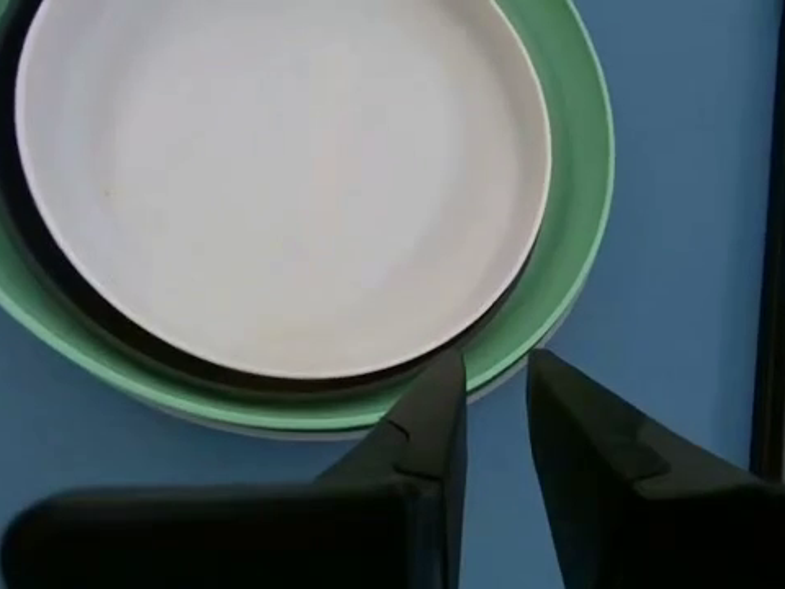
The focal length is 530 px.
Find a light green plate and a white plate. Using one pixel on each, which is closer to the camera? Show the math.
Light green plate: pixel (565, 59), depth ≈ 25.0 cm
White plate: pixel (285, 148), depth ≈ 21.0 cm
Depths: 21.0 < 25.0
Closer to the camera: white plate
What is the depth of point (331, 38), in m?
0.222
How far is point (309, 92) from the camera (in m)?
0.216
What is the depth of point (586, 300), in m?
0.259
